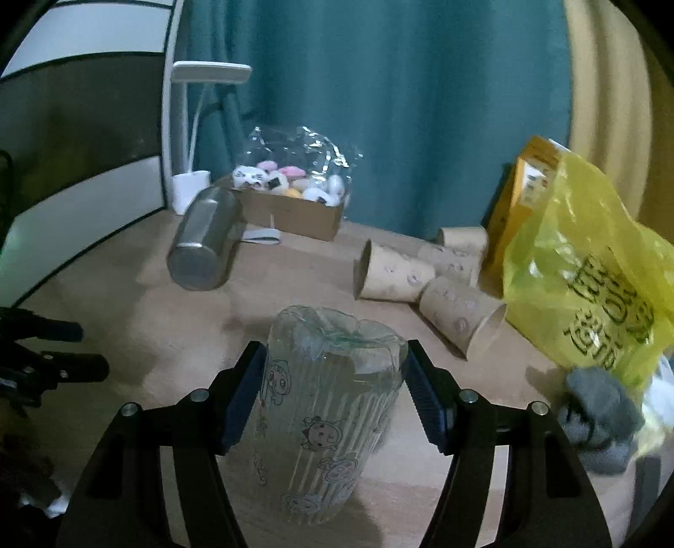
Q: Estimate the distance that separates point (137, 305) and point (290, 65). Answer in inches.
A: 18.8 inches.
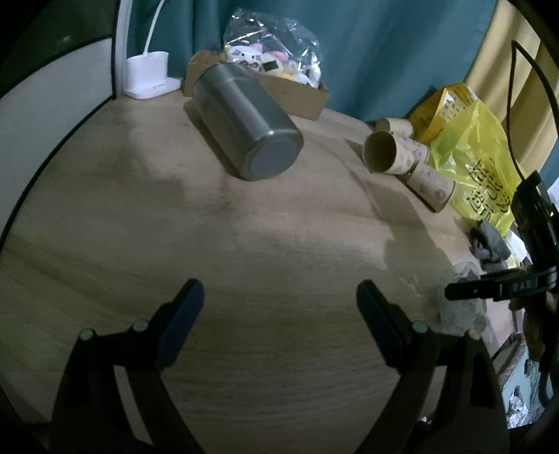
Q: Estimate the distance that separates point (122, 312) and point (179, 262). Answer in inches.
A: 2.3 inches.
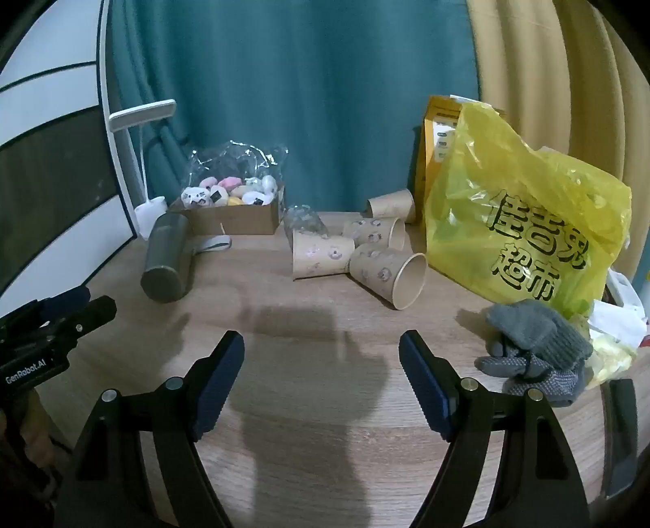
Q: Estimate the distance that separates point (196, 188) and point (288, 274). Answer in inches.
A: 10.5 inches.
